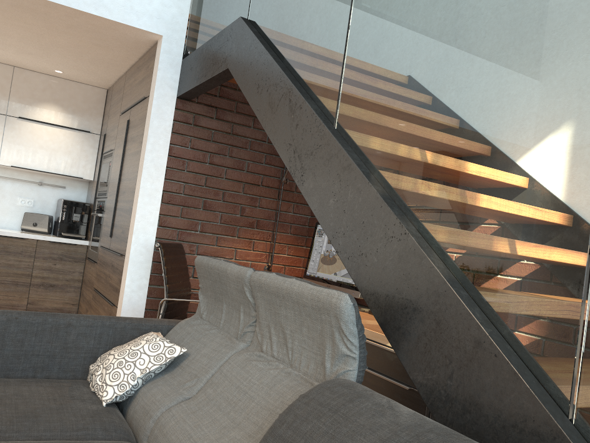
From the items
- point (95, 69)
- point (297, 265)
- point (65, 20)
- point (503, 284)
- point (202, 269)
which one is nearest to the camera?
point (503, 284)

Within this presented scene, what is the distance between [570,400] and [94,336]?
76.7 inches

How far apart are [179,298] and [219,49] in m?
1.59

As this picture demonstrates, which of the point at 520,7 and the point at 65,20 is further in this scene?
the point at 65,20

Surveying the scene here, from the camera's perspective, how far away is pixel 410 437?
3.66ft

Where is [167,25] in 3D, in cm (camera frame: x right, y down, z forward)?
(-89, -136, 385)

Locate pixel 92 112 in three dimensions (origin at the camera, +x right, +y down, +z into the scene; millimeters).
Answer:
(-2046, -1097, 5597)

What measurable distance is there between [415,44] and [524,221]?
714 millimetres

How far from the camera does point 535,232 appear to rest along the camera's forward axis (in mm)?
1243

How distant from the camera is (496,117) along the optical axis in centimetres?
139

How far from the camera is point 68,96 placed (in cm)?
548

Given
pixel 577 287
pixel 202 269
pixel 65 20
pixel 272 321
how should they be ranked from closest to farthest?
pixel 577 287, pixel 272 321, pixel 202 269, pixel 65 20

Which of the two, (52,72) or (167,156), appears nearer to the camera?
(167,156)

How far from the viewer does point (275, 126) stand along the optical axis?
240cm

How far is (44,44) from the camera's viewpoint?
4414 millimetres

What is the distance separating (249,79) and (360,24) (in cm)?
88

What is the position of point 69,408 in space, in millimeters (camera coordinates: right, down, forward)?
(-802, 664, 1957)

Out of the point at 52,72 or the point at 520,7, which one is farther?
the point at 52,72

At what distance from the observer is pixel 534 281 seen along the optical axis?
48.4 inches

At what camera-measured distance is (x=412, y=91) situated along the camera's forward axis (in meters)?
1.69

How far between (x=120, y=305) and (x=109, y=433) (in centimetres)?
202

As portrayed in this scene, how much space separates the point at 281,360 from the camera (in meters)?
1.83

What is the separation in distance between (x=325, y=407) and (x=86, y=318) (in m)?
1.49
